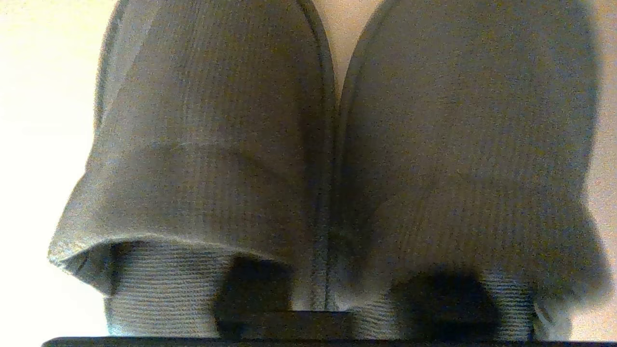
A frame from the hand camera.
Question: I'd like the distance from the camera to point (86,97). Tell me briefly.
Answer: 159 mm.

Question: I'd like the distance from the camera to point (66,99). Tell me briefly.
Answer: 160 mm.

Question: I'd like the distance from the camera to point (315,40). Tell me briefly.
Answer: 141 mm.

